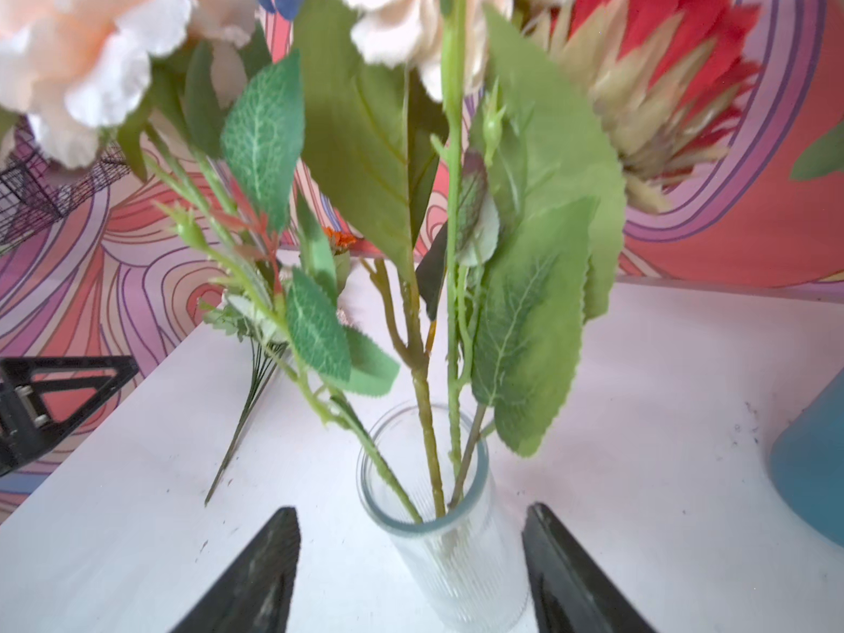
Which of the leaf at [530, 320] or the vase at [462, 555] could the wrist camera touch with a longer straight move?
[A] the leaf [B] the vase
B

Scanning the photo from top to bottom, do you reach the leaf before the vase?
[A] yes [B] no
A

